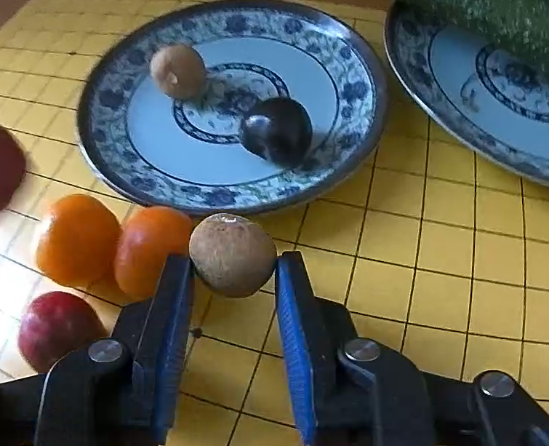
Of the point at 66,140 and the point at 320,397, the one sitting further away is the point at 66,140.
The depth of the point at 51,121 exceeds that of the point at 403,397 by 6 inches.
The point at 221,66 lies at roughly 9 inches from the camera.
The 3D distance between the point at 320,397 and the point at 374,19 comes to 9 inches.
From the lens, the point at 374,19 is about 10 inches away.
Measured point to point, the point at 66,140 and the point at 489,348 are 8 inches apart.
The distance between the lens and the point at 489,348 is 6 inches.
